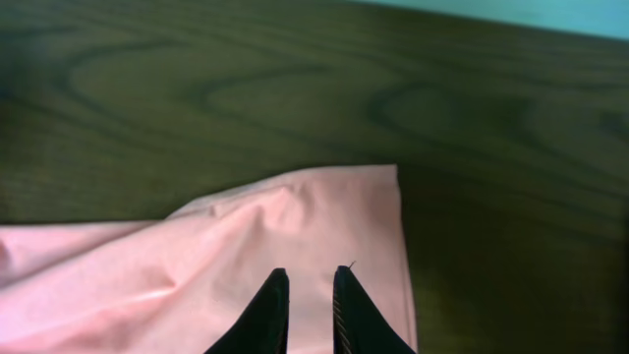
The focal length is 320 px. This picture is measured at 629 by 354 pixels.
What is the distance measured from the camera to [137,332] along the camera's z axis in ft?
0.632

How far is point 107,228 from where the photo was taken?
211 mm

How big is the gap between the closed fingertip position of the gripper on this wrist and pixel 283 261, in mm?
113

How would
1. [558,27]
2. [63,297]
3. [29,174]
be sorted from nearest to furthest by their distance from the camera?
[63,297], [29,174], [558,27]

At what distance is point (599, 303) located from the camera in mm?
195

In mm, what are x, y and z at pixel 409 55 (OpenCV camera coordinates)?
(75, -92, 244)

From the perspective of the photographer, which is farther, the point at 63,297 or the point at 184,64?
the point at 184,64

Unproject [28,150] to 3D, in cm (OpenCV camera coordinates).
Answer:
(-20.3, -1.8, 22.7)

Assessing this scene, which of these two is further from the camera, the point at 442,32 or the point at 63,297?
the point at 442,32

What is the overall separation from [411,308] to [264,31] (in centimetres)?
22.6

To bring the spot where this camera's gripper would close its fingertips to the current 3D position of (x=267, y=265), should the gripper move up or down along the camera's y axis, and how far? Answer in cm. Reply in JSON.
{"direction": "down", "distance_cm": 2.3}

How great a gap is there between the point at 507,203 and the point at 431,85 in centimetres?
9.9

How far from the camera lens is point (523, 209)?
21.1 centimetres

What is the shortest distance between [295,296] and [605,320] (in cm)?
19.0

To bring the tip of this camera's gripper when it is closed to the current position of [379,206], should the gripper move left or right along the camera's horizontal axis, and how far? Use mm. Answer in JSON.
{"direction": "right", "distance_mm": 46}

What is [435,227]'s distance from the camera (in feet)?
0.686

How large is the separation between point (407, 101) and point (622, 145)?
0.500ft

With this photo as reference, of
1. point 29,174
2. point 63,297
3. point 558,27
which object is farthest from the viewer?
point 558,27

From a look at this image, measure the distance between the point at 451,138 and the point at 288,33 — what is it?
14.7 cm

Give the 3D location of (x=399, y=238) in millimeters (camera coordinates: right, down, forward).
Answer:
(57, 41, 207)

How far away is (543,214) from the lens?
0.689 feet

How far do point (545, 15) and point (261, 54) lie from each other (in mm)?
217

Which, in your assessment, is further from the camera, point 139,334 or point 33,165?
point 33,165

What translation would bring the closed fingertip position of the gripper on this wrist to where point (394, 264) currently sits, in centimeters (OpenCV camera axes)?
(5.3, 2.2, 10.9)

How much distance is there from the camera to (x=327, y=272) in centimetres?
20.3

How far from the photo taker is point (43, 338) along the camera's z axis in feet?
0.610

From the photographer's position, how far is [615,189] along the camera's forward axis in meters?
0.214
